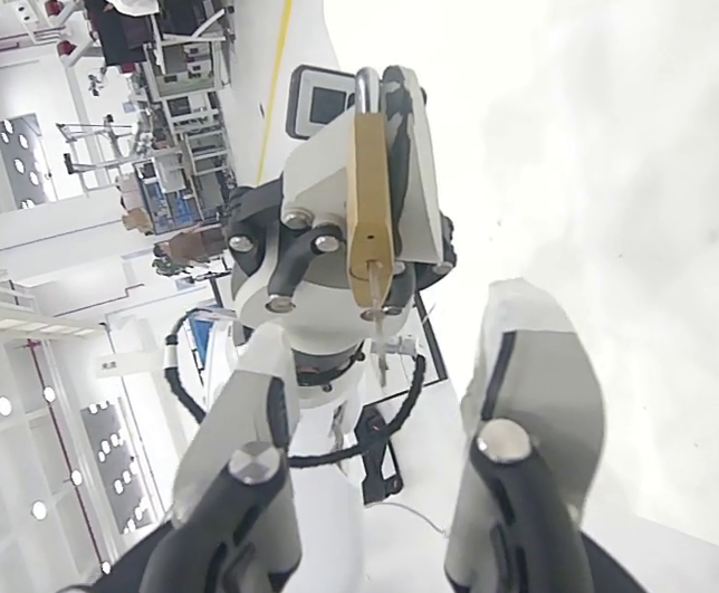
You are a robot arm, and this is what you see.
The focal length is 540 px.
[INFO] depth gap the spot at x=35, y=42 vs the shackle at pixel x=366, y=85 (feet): 19.8
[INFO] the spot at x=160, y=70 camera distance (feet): 16.3
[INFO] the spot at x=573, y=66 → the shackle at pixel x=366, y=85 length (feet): 0.7
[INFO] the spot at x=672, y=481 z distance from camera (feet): 1.2
